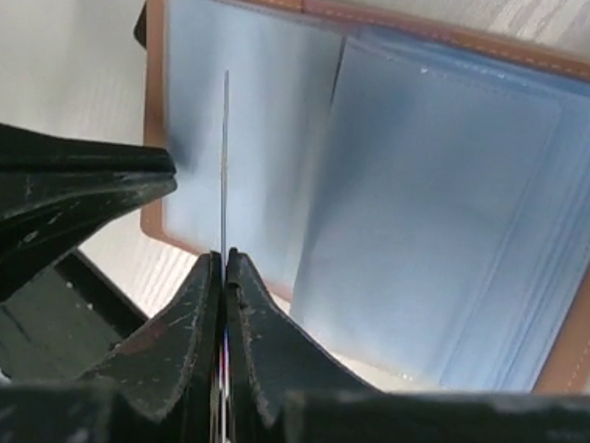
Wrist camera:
[request] What's the straight distance from the open card holder at (444, 227) over to the spot at (380, 289) in inches?
[reply] About 1.1 inches
[request] Which one's nearer, the open card holder at (444, 227) or the spot at (565, 162)?
[reply] The spot at (565, 162)
[request] Verify: the spot at (309, 20) has smaller depth from the camera than the spot at (251, 156). Write 1 for yes and 0 for no.
[reply] 1
[request] Depth-wise, which is further back, the spot at (380, 289) or the spot at (220, 168)?
[reply] The spot at (220, 168)
[request] How far does the spot at (374, 213) lie from the point of view of this shot in inches?
[reply] About 7.1 inches
[request] Measure the straight-line distance from the spot at (565, 162) to the spot at (154, 162). Measure in inches.
[reply] About 4.9 inches
